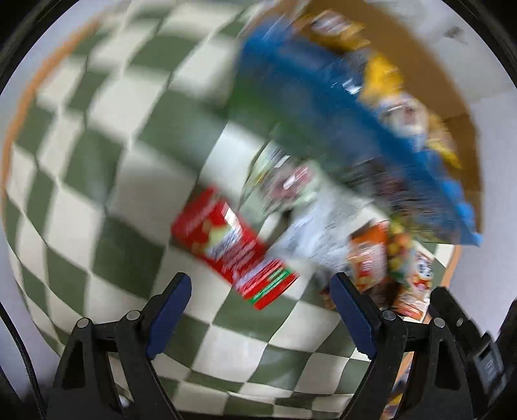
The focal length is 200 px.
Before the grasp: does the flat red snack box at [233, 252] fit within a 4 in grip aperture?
yep
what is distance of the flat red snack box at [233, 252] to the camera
The camera is 0.186 m from the flat red snack box at [233, 252].
